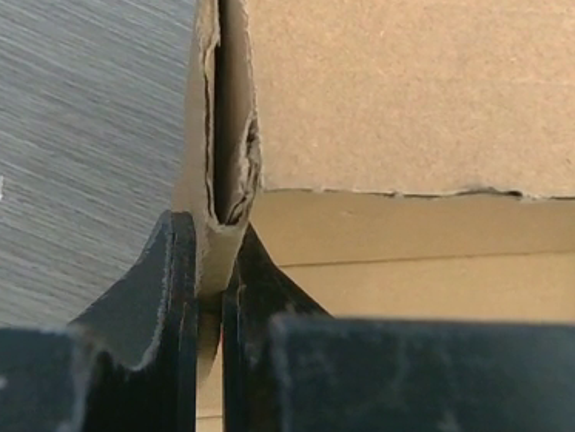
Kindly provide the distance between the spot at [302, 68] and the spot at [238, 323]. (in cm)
4.6 cm

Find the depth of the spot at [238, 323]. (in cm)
8.5 cm

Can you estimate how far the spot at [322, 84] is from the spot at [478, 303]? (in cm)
21.1 cm

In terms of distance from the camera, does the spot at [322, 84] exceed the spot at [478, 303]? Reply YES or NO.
NO

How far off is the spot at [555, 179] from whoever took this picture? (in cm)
11.0 cm

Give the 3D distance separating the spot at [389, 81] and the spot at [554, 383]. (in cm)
8.1 cm

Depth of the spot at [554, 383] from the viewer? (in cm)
3.5 cm

